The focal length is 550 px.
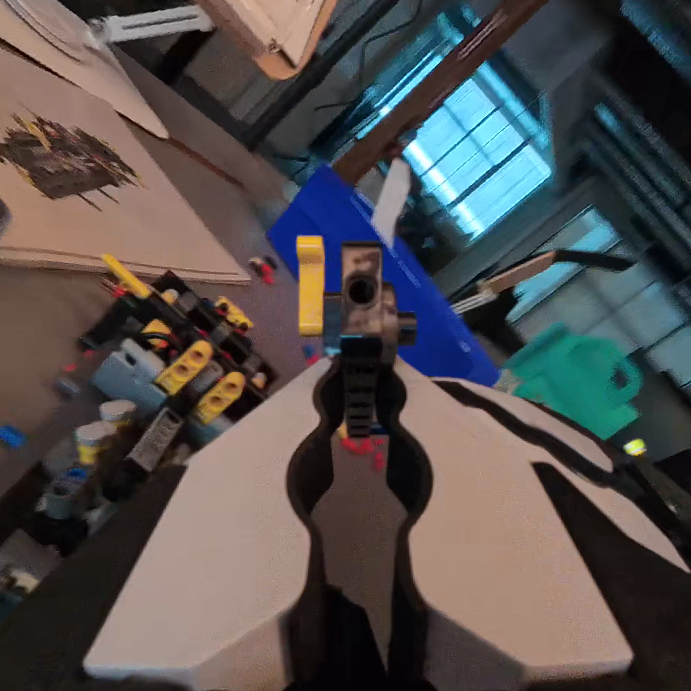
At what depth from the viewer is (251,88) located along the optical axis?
526.6cm

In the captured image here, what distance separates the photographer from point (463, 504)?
3.29 inches

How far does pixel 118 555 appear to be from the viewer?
76mm

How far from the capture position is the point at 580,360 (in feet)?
4.499

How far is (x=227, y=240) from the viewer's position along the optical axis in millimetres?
527

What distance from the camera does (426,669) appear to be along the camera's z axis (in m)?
0.071

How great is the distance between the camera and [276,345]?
1.446 ft

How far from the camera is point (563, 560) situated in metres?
0.073

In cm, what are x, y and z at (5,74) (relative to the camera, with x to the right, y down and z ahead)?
(-21.0, -16.4, 37.9)

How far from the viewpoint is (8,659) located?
62mm
